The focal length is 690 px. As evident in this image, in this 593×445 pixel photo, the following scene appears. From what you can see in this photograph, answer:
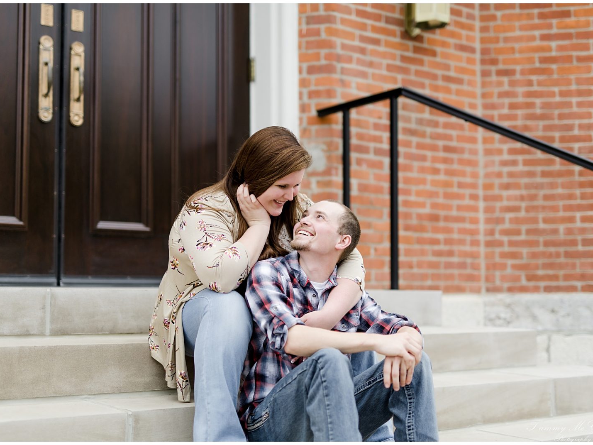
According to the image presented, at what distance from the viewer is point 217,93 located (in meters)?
3.72

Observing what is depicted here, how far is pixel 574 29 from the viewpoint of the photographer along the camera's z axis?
14.3ft

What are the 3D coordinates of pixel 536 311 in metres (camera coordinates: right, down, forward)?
(1.49, 0.55, 4.29)

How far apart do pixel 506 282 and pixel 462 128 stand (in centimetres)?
101

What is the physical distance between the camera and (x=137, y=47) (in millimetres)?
3492

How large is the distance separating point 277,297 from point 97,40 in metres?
1.99

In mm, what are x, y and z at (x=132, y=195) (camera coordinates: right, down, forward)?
(-809, -134, 3424)

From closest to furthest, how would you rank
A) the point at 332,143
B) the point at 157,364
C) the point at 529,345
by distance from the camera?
the point at 157,364 < the point at 529,345 < the point at 332,143

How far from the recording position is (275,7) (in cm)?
382

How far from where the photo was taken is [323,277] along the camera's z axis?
2.16m

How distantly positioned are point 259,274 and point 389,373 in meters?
0.47

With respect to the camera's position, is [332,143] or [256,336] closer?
[256,336]

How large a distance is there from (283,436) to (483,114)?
120 inches

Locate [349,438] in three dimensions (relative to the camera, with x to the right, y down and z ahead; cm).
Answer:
(14, 55, 177)

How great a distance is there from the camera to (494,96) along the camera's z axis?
4405 mm

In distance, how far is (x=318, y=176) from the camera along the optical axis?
3843 mm

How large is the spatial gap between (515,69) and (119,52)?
2.46 meters

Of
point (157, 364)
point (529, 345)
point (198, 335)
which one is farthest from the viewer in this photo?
point (529, 345)

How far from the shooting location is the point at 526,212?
4.36m

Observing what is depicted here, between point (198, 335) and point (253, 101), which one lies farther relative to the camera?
point (253, 101)

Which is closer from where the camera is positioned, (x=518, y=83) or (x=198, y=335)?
(x=198, y=335)

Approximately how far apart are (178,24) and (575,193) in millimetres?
2597

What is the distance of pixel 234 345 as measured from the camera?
1.91 m
